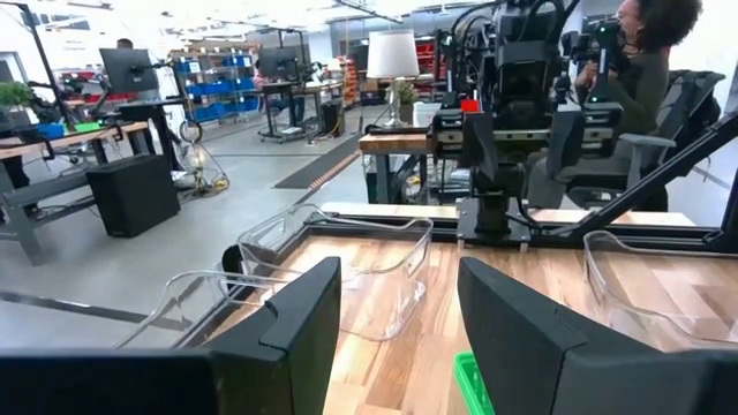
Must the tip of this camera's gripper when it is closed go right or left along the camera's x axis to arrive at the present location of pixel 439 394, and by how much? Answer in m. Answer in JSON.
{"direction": "right", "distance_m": 0.062}

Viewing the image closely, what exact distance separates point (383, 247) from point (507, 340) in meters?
0.627

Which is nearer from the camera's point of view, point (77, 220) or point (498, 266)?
point (498, 266)

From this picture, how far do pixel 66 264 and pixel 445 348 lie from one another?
3.092m

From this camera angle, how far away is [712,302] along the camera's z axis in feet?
1.572

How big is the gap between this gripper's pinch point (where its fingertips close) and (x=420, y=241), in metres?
0.550

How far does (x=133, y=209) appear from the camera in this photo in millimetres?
2925

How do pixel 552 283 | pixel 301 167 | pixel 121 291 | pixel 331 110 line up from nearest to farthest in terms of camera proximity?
pixel 552 283 → pixel 121 291 → pixel 301 167 → pixel 331 110

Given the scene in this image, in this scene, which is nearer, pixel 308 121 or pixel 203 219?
pixel 203 219

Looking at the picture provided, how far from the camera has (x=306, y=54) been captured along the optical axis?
199.24 inches

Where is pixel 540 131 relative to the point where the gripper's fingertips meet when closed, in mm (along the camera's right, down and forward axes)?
(170, -102, 286)

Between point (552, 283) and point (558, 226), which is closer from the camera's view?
point (552, 283)

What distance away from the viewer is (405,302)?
0.540 m

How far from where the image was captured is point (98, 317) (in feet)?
6.465

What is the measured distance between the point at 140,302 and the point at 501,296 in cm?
245.0

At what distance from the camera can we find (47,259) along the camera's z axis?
2.685 m

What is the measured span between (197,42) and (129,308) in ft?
12.866

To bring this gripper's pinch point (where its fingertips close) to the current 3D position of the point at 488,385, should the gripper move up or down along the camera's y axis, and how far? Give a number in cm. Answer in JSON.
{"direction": "down", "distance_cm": 2.2}

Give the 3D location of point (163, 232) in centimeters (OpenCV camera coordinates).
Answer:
(-166.6, 17.6, 296.8)

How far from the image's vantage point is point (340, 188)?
343.5 centimetres

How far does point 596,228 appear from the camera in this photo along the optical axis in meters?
0.615

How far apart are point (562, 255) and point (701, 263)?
0.192 meters

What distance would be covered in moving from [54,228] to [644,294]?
4160 millimetres

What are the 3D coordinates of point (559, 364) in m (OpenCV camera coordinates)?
(0.031, 0.025, 0.060)

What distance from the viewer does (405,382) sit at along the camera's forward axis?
0.409 m

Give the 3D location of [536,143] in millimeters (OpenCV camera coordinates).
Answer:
(180, -73, 405)

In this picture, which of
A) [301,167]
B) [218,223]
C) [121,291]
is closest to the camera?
[121,291]
